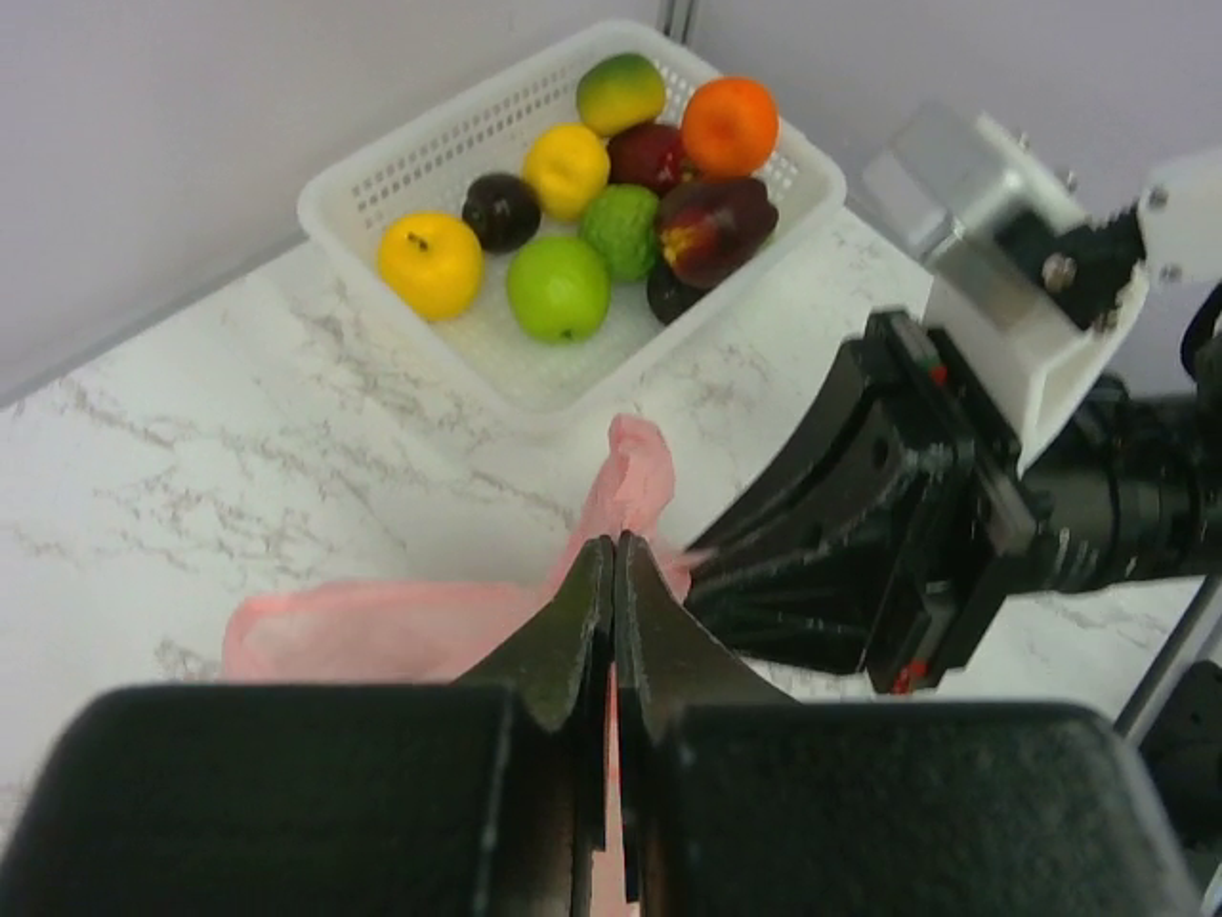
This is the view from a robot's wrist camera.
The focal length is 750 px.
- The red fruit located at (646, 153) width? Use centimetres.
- about 6.3 cm
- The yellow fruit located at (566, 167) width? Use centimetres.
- about 6.3 cm
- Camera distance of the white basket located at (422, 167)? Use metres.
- about 0.573 m
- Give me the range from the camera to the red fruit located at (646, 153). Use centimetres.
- about 60.7 cm
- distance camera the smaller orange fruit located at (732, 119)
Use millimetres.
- about 555 mm
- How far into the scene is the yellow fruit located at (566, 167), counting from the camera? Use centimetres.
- about 60.4 cm
